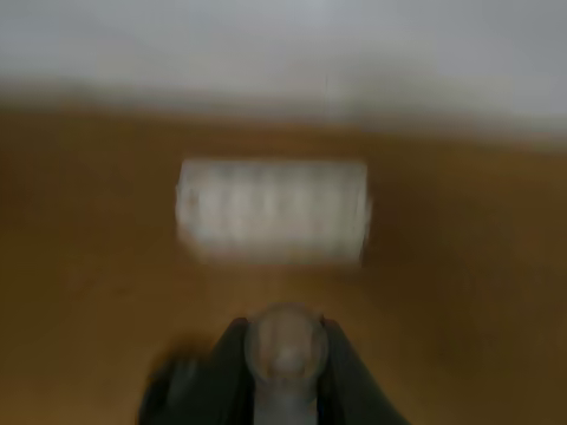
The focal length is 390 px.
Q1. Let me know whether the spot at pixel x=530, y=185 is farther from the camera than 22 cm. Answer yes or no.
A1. yes

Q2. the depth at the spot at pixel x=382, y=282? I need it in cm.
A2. approx. 42.8 cm

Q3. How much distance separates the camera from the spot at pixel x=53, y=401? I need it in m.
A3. approx. 0.404 m

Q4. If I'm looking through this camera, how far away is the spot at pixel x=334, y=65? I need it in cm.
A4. approx. 41.3 cm

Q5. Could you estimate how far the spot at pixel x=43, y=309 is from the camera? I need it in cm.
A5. approx. 45.1 cm

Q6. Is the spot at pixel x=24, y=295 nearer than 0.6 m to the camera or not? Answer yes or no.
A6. yes

